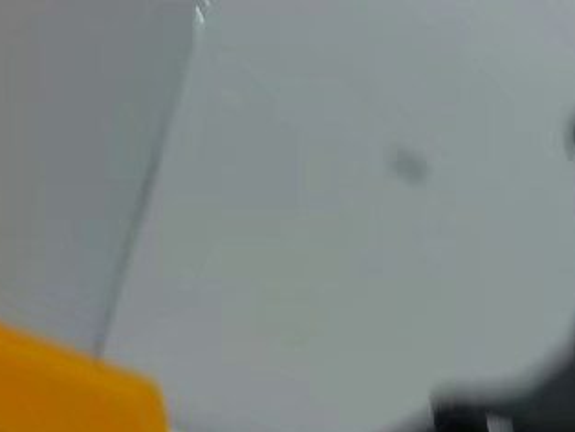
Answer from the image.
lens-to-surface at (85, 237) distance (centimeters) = 83
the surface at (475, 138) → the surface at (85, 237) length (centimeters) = 30
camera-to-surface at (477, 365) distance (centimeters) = 86
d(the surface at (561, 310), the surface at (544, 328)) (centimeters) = 2
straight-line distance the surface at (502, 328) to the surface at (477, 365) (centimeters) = 3
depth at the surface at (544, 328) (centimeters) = 85
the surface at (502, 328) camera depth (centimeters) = 85
